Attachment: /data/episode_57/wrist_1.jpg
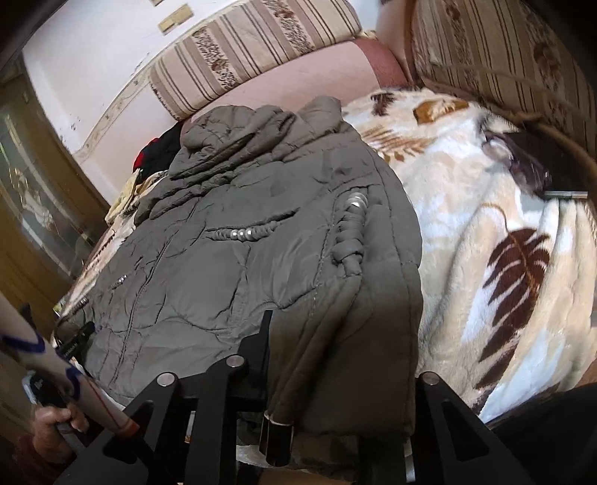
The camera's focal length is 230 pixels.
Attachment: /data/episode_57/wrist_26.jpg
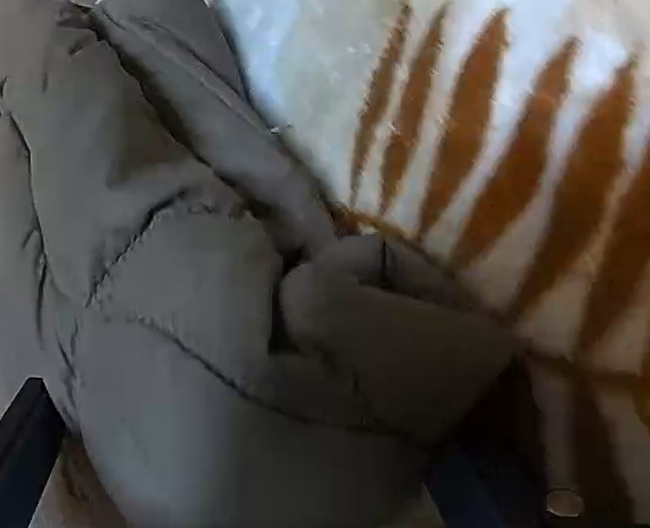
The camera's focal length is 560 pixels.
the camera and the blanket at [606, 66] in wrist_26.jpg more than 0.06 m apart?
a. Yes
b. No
a
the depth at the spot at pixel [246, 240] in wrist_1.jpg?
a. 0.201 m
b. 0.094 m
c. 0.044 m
a
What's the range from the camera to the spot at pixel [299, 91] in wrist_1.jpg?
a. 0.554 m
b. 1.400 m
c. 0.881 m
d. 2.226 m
a
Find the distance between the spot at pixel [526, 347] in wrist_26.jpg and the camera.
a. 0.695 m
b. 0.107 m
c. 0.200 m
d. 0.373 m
b
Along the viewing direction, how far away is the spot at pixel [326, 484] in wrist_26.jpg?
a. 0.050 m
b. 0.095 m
b
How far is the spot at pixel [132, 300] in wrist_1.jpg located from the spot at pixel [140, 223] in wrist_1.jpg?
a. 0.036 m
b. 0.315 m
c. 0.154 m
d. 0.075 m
b
